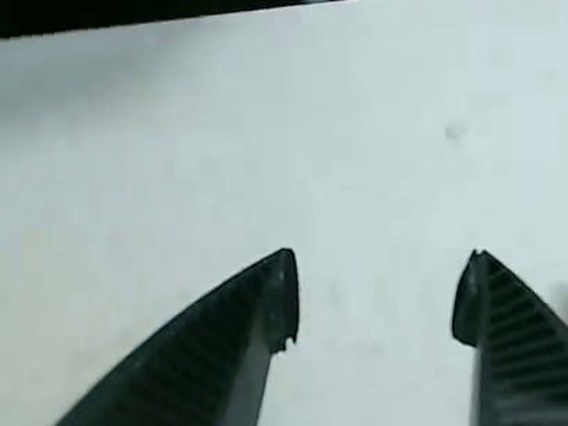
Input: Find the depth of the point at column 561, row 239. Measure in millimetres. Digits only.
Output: 289
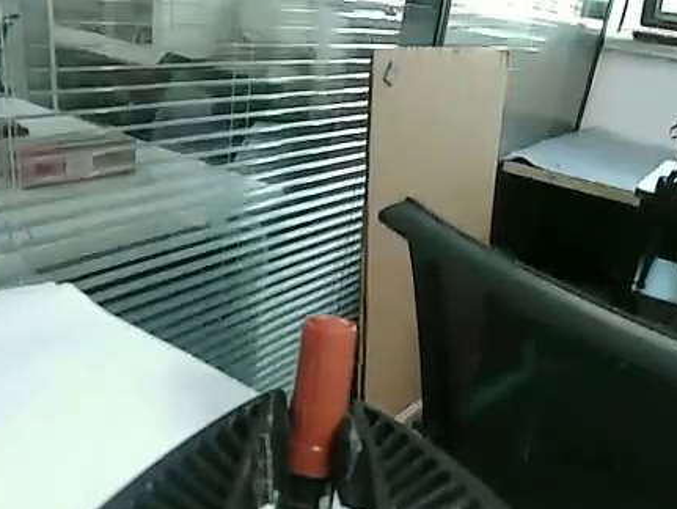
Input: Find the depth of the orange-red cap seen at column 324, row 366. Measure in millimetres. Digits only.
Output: 130
